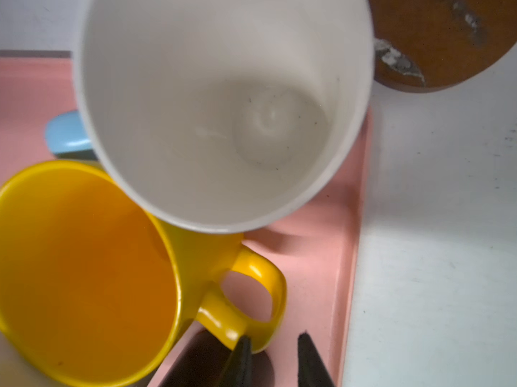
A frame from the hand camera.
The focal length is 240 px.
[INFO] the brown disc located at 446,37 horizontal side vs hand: right
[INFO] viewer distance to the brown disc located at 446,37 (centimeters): 14
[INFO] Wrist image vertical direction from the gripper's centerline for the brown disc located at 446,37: up
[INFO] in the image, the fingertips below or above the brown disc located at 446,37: below
